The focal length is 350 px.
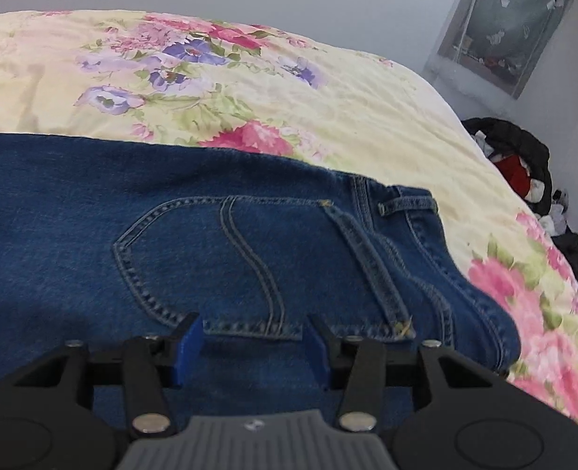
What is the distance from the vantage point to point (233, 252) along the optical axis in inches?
9.03

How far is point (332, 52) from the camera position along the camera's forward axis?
693mm

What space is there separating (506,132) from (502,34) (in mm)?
675

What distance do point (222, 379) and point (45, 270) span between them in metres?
0.125

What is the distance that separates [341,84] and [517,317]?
46.4cm

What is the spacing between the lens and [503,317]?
0.225 meters

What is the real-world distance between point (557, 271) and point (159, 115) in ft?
1.693

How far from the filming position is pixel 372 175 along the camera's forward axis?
0.374 m

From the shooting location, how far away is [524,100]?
203.2 centimetres

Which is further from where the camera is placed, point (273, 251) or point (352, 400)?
point (273, 251)

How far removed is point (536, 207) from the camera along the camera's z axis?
1811 millimetres

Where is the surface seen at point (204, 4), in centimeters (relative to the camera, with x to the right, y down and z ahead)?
(-39.9, -116.4, 146.1)

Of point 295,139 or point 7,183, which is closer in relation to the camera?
point 7,183

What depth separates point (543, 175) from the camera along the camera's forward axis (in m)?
1.820

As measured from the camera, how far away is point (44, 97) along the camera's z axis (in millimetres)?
309

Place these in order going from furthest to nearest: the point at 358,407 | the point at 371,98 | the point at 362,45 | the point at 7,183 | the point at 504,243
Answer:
1. the point at 362,45
2. the point at 371,98
3. the point at 504,243
4. the point at 7,183
5. the point at 358,407

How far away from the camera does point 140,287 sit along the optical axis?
7.55 inches

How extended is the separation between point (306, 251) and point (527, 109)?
2.748 m

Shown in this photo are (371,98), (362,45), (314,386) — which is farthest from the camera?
(362,45)

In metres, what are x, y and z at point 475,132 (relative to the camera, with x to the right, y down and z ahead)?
(1.226, -0.660, 1.997)

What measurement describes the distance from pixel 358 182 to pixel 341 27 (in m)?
1.726

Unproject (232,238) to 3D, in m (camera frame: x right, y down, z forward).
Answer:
(-0.038, 0.002, 0.237)

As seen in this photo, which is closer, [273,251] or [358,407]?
[358,407]
